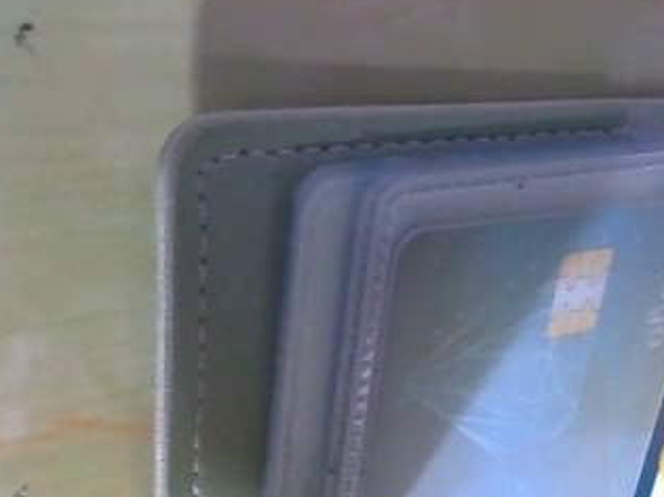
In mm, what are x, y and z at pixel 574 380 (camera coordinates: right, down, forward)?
(32, 17, 108)

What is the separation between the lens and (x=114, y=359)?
0.271 feet

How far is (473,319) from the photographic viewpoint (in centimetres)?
9.4

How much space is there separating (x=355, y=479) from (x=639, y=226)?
47mm

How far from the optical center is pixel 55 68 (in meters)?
0.070

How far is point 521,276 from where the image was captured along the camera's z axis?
0.096 meters

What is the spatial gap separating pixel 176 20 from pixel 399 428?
2.01 inches

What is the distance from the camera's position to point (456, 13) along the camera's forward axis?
0.087 m

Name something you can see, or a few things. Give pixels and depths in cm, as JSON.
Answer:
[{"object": "gold chip", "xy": [580, 293], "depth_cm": 10.2}]

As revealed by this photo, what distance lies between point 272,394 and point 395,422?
0.57 inches

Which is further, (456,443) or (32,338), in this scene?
(456,443)

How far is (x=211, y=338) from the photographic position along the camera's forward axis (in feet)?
0.281

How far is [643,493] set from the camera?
0.129 meters

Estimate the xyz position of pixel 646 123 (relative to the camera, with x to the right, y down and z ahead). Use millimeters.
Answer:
(40, -16, 106)

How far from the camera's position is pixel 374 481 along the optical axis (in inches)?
3.77

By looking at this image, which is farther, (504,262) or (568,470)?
(568,470)

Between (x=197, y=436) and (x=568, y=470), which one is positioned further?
(x=568, y=470)
